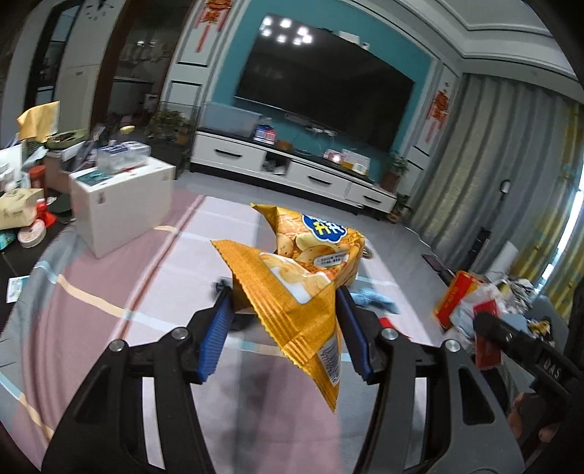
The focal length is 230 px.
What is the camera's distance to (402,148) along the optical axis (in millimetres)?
2188

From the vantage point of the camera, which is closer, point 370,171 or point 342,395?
point 342,395

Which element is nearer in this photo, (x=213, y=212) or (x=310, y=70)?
(x=213, y=212)

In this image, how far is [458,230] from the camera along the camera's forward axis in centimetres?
188.9

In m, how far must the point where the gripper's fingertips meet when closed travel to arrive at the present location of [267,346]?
0.18

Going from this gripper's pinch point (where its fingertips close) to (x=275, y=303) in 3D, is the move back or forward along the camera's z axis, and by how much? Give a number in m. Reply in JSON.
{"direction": "back", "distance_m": 0.043}

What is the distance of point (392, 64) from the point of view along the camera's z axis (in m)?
1.66

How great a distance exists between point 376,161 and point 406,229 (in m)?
0.94

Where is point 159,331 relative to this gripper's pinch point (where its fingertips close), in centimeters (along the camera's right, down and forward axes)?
(-15.4, 8.5, 9.7)

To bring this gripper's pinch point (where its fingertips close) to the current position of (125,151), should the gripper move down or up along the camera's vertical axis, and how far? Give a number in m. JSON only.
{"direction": "up", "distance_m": 0.167}

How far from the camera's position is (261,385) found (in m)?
0.22

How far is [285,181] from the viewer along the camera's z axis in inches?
77.07

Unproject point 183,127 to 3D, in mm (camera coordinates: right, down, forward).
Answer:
(-887, -949, 1684)

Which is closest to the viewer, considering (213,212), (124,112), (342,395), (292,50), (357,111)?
(342,395)

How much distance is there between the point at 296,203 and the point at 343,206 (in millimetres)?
563

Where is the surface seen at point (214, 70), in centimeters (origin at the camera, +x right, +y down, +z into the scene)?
(-64.9, -152.8, 159.8)

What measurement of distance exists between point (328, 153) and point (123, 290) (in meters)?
2.20

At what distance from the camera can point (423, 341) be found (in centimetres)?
35.2

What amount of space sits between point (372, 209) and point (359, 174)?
1.401ft

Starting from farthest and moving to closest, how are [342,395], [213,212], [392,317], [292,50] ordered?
[292,50]
[213,212]
[392,317]
[342,395]

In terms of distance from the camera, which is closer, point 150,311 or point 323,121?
point 150,311

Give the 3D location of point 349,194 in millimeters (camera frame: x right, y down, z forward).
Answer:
(636, -391, 2104)

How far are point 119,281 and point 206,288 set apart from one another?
0.14 metres

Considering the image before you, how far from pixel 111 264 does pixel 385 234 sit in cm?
222.8

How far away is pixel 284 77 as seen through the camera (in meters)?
1.69

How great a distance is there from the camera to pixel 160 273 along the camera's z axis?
30.4cm

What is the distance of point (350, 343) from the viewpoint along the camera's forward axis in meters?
0.08
